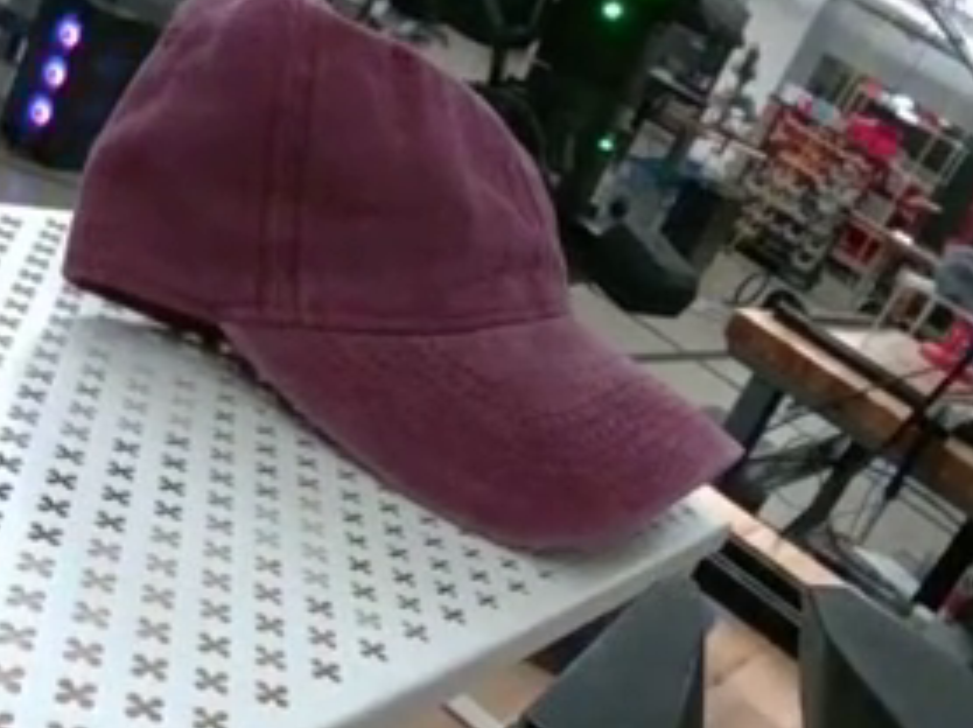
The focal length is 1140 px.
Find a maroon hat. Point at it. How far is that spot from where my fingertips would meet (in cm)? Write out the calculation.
Where the fingertips would meet: at (756, 655), depth ~ 11.0 cm
Maroon hat: at (313, 208), depth ~ 32.0 cm
Forward = object depth - fingertip depth = 32.0 - 11.0 = 21.0 cm
Right of the fingertips ~ -10.6 cm
Down from the fingertips ~ -9.0 cm
Straight-line distance = sqrt(forward**2 + right**2 + down**2) = sqrt(21.0**2 + (-10.6)**2 + (-9.0)**2) = 25.2 cm
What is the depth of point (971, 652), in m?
0.706
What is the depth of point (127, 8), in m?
3.127
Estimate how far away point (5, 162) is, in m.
3.035
